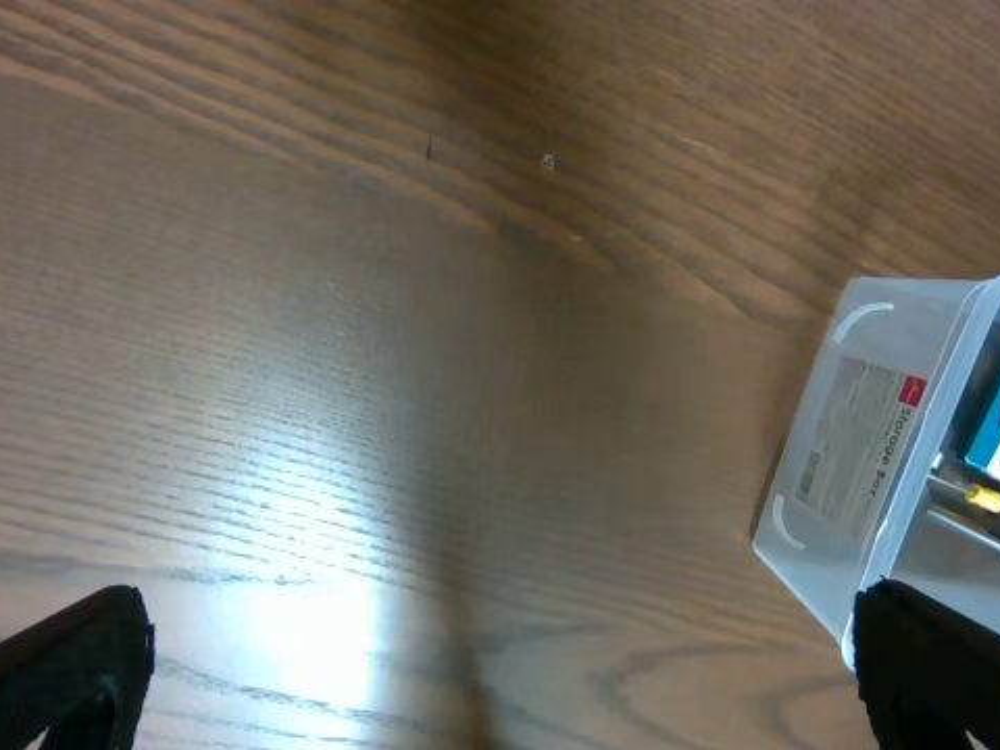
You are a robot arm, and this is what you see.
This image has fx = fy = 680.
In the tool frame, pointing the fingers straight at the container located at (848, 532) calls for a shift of 0.143m right and 0.125m down.
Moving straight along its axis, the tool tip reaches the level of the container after 0.172m.
